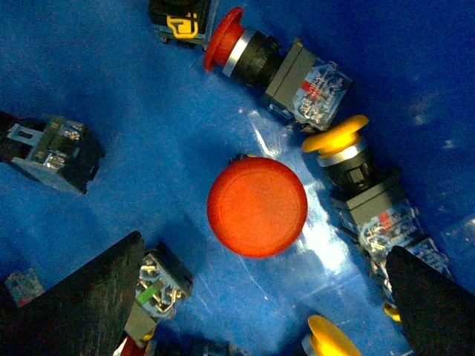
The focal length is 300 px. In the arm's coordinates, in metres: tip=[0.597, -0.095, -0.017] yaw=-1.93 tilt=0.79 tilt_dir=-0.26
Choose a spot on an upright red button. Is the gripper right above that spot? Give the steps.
Upright red button: at (257, 205)
Going straight down, the gripper lands at: (263, 245)
Offset right in the image ≈ -0.002 m
Offset up in the image ≈ 0.013 m
Image right, in the arm's axes = (cos(yaw), sin(yaw)) = (cos(-1.93), sin(-1.93)) = (-0.352, -0.936)
Image up, in the arm's axes = (-sin(yaw), cos(yaw)) = (0.936, -0.352)
Move = offset right × image right + offset up × image up = -0.002 × (-0.352, -0.936) + 0.013 × (0.936, -0.352) = (0.013, -0.003) m
Target = tip + move = (0.597, -0.095) + (0.013, -0.003) = (0.610, -0.098) m
Distance to move = √(0.013² + (-0.003)²) = 0.013 m
Lined up (within 0.02 m)? 0.013 < 0.02, so yes
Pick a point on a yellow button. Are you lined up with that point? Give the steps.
Yellow button: at (338, 139)
Going straight down, the gripper lands at: (263, 245)
Offset right in the image ≈ 0.038 m
Offset up in the image ≈ 0.054 m
Image right, in the arm's axes = (cos(yaw), sin(yaw)) = (cos(-1.93), sin(-1.93)) = (-0.352, -0.936)
Image up, in the arm's axes = (-sin(yaw), cos(yaw)) = (0.936, -0.352)
Move = offset right × image right + offset up × image up = 0.038 × (-0.352, -0.936) + 0.054 × (0.936, -0.352) = (0.037, -0.055) m
Target = tip + move = (0.597, -0.095) + (0.037, -0.055) = (0.634, -0.150) m
Distance to move = √(0.037² + (-0.055)²) = 0.066 m
Lined up (within 0.02 m)? 0.066 ≥ 0.02, so no
